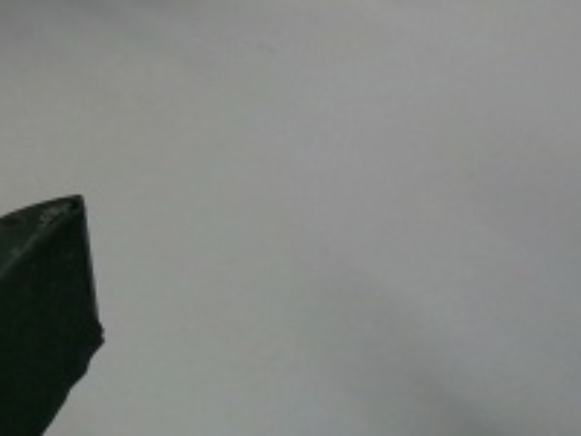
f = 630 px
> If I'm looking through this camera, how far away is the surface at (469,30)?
Roughly 25.6cm.
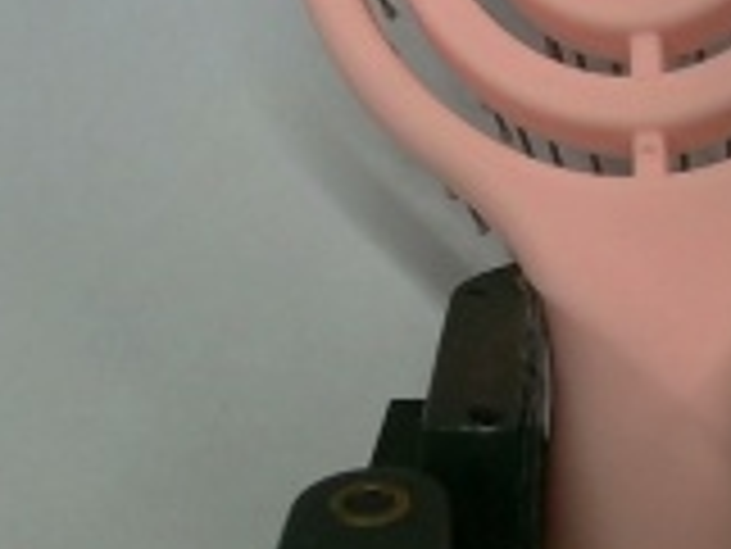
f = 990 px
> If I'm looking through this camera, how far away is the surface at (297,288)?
Roughly 12.8cm.
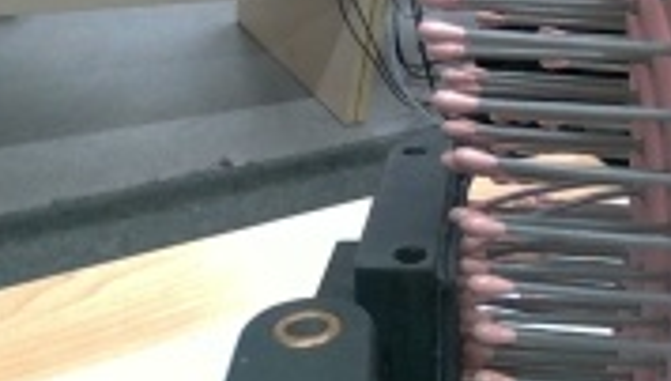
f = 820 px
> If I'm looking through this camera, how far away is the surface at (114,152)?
Roughly 170.8cm.
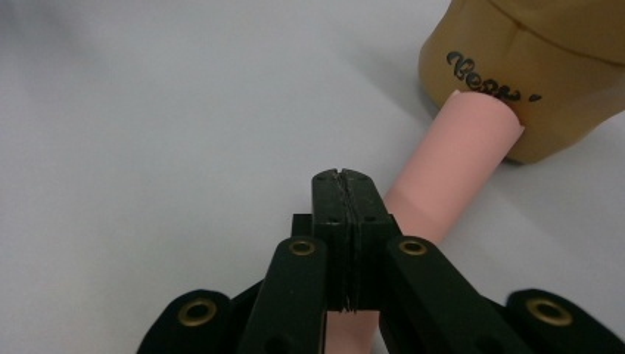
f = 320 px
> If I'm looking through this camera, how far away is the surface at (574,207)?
Roughly 13.2cm.
